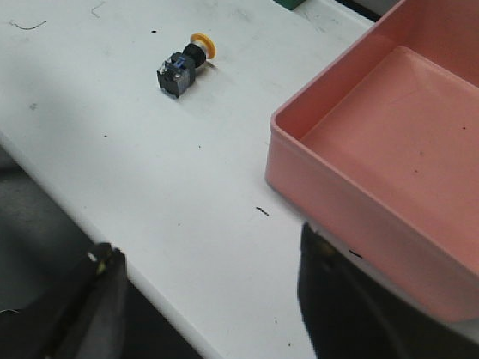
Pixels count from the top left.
What distance is the pink bin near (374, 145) from the robot's fingertips? That's about 41.5 centimeters.
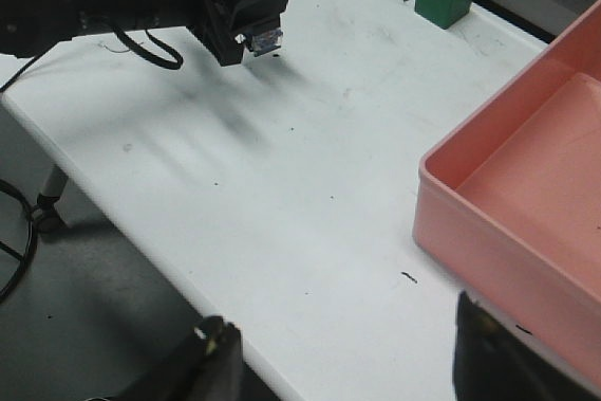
What distance is the pink bin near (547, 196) from the robot's fingertips? That's about 41.4 centimeters.
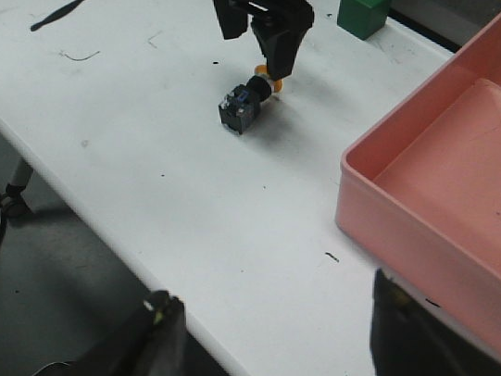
What distance is the pink bin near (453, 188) from the robot's fingertips? That's about 41.1 centimeters.
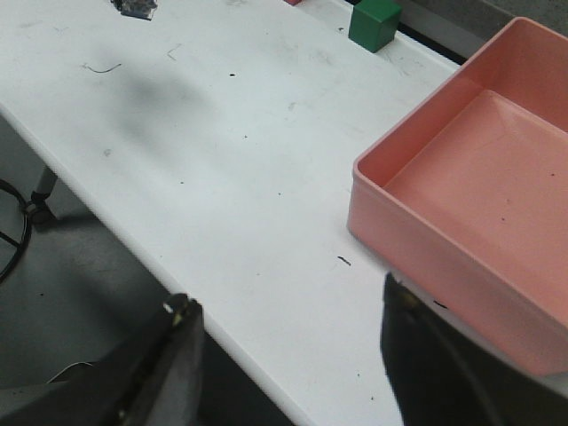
What distance is the pink bin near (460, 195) from the robot's fingertips? That's about 41.4 centimeters.
